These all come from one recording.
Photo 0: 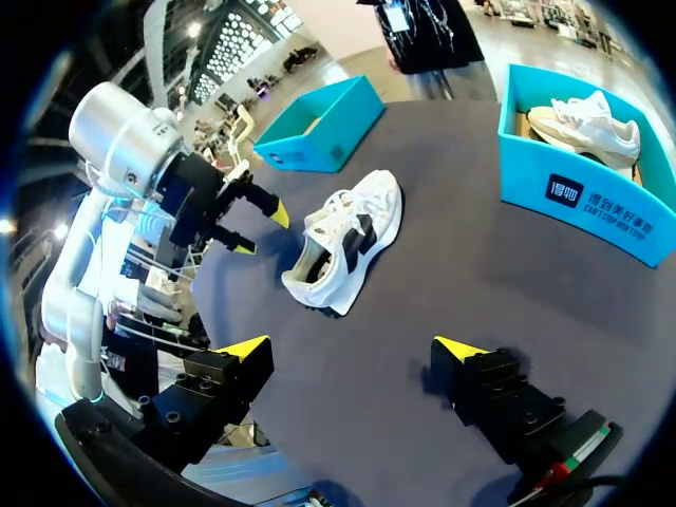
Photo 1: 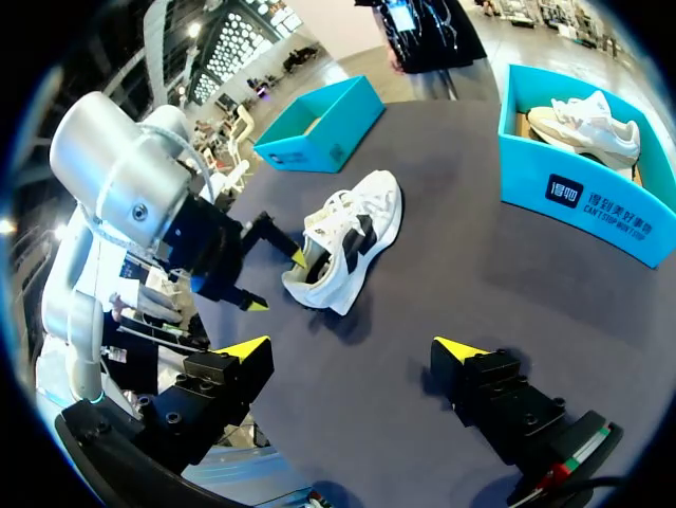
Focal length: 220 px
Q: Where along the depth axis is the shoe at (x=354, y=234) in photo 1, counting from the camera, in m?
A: 0.348 m.
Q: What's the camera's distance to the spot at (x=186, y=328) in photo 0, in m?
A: 2.619 m.
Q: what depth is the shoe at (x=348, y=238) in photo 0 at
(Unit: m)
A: 0.341 m.
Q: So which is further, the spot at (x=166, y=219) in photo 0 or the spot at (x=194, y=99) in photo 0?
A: The spot at (x=194, y=99) in photo 0.
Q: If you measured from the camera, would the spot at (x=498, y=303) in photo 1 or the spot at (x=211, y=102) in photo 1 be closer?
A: The spot at (x=498, y=303) in photo 1.
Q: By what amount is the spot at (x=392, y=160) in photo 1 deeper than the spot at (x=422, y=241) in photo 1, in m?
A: 0.114 m.
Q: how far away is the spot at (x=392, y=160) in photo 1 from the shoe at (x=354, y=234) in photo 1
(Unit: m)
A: 0.249 m.
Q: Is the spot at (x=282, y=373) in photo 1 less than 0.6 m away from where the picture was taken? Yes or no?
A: Yes.
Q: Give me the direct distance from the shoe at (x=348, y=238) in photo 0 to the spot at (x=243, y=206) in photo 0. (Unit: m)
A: 0.680 m.
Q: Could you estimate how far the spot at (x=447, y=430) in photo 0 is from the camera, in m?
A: 0.223 m.
